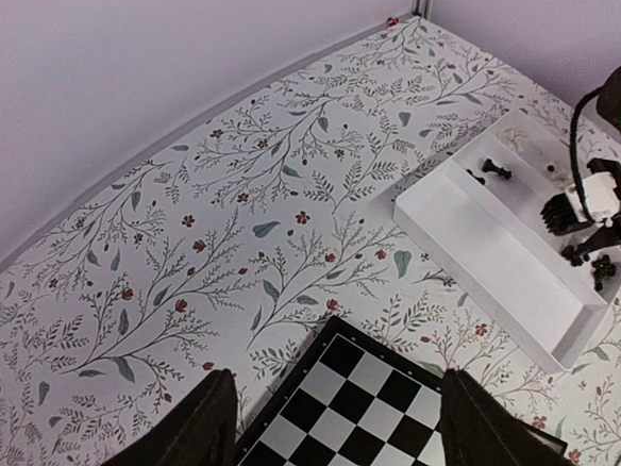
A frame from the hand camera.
[INFO] the white compartmented tray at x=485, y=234 sideways distance from gripper: 17.3 cm to the right
[INFO] fingertips to the white compartmented tray along approach axis: 28.8 cm
